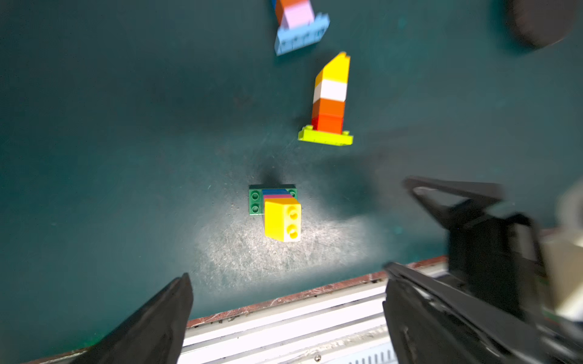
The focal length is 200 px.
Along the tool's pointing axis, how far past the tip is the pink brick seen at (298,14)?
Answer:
Around 9 inches to go.
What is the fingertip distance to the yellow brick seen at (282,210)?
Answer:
The gap is 4 inches.
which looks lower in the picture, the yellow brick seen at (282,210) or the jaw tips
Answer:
In the picture, the jaw tips appear lower than the yellow brick seen at (282,210).
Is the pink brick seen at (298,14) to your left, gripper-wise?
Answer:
no
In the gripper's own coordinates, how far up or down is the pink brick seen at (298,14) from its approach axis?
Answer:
Approximately 5 inches up.
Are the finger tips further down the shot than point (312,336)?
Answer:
No.
